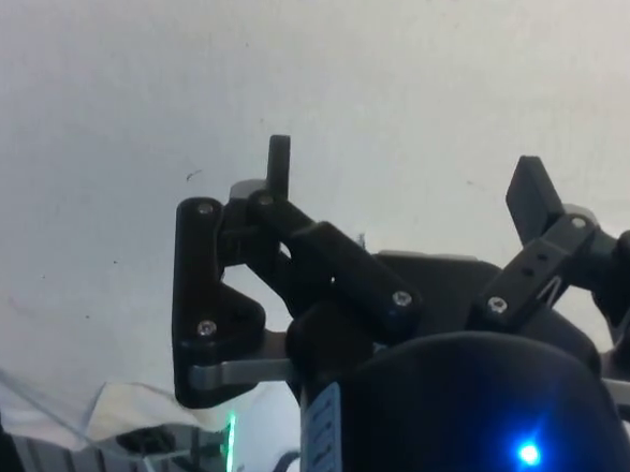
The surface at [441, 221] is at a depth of 56.4 cm.
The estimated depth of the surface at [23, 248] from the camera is 58.9 cm.
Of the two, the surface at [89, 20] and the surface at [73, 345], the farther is the surface at [73, 345].
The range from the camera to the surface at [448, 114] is 49.3 cm.
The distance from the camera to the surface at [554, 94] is 48.1 cm.
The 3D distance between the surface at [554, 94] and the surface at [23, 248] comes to 46.3 cm.
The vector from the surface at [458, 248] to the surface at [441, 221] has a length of 3.7 cm.
